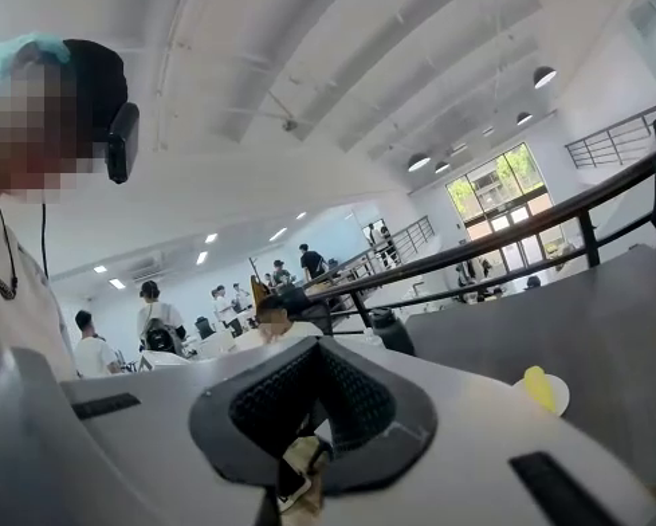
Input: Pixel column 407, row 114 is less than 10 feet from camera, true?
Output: no
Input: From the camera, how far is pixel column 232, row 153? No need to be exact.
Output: 9 feet
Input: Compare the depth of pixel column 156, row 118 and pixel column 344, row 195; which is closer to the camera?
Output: pixel column 156, row 118
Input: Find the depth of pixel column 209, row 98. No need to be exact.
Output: 6 feet
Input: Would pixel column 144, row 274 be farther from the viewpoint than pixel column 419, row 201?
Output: no
